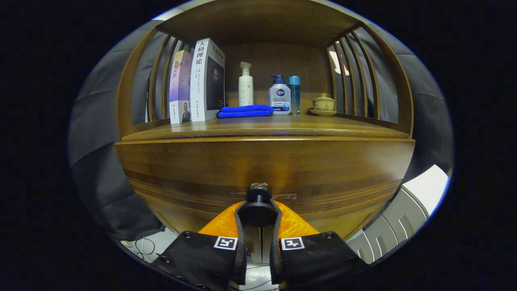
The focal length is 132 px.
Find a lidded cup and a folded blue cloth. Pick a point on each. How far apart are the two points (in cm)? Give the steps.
Lidded cup: pixel (323, 103), depth ≈ 33.6 cm
Folded blue cloth: pixel (244, 111), depth ≈ 30.7 cm
Gap across the image ≈ 22.8 cm
Depth gap = 33.6 - 30.7 = 2.9 cm
Distance = √(gap across the image² + depth gap²) = √(22.8² + 2.9²) = 23.0 cm
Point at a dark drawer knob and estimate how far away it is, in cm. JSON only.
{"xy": [260, 194], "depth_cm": 13.4}
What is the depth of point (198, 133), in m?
0.14
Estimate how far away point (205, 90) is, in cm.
25.4
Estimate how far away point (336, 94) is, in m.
0.39
